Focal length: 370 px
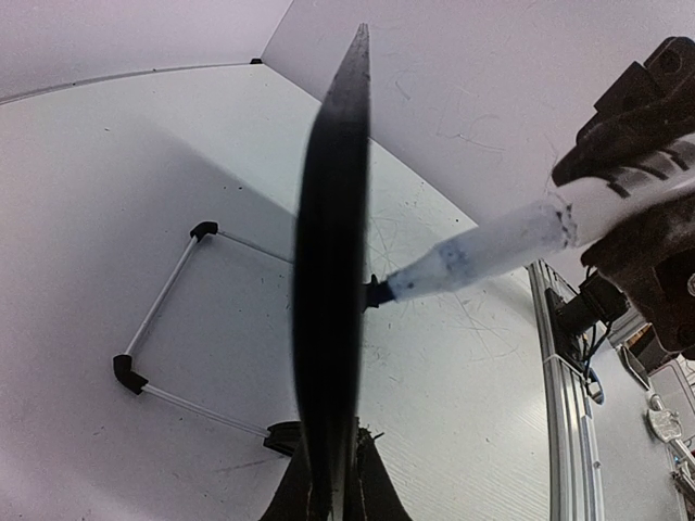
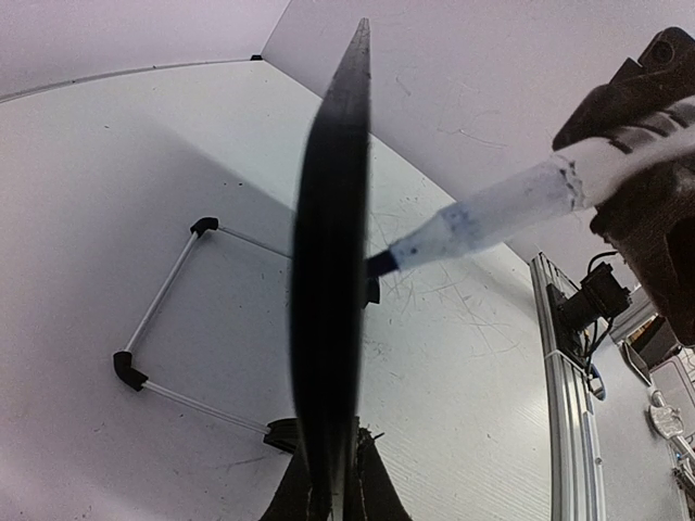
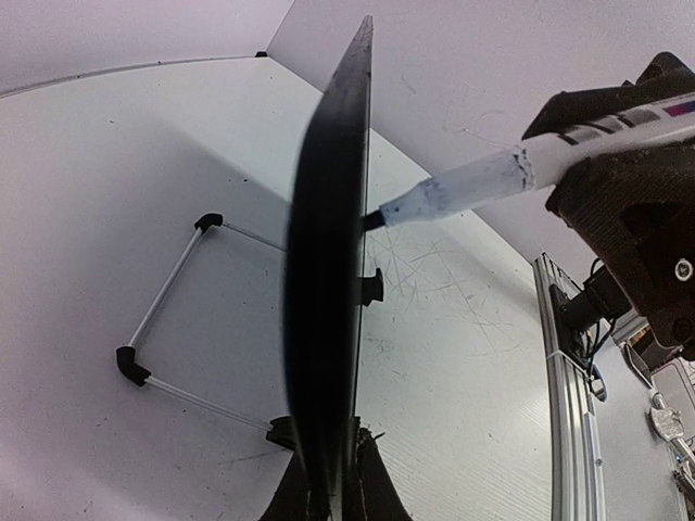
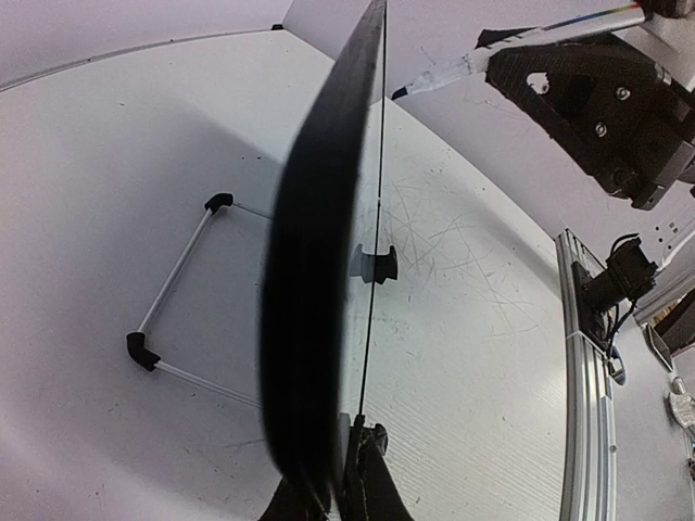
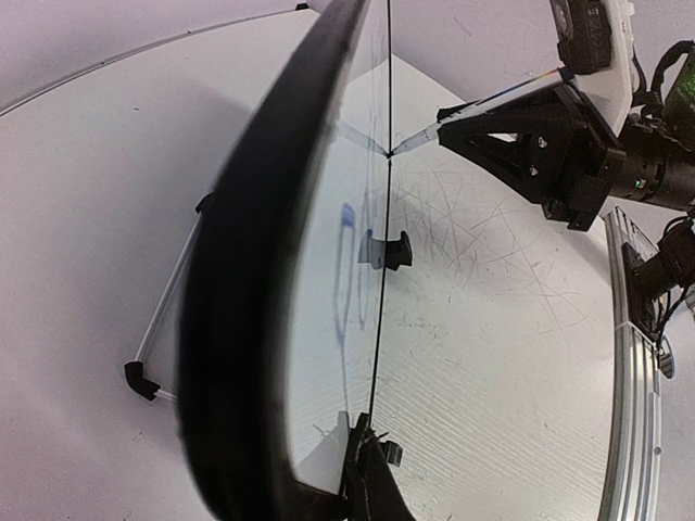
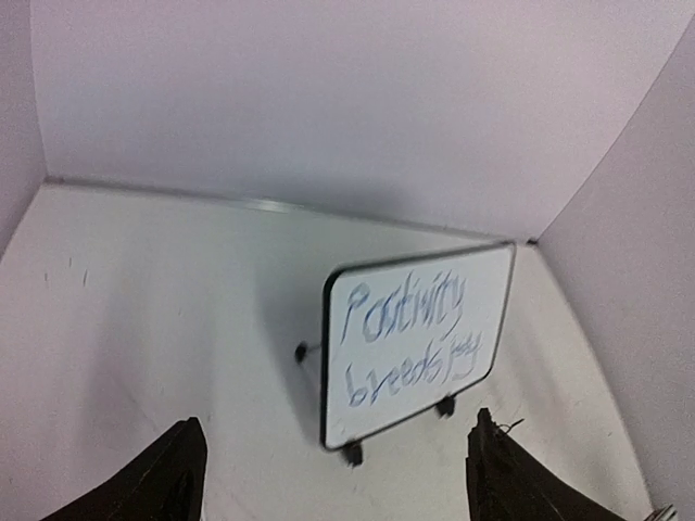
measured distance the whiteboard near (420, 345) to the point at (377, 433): 11.8 cm
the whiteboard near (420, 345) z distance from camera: 40.0 cm
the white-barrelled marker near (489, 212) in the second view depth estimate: 4.7 cm
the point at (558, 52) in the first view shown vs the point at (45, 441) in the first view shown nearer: The point at (45, 441) in the first view shown
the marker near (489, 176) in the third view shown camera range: 6.2 cm
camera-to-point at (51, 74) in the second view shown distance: 31.6 cm
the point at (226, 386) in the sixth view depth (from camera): 40.9 cm
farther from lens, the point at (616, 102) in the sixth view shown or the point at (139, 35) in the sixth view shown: The point at (616, 102) in the sixth view shown
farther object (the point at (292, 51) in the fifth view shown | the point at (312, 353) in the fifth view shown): The point at (292, 51) in the fifth view shown
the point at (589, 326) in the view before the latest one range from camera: 37.5 cm
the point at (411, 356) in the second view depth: 32.9 cm
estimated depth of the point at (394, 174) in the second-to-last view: 38.1 cm
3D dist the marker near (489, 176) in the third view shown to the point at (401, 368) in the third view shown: 27.3 cm
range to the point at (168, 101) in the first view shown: 41.7 cm
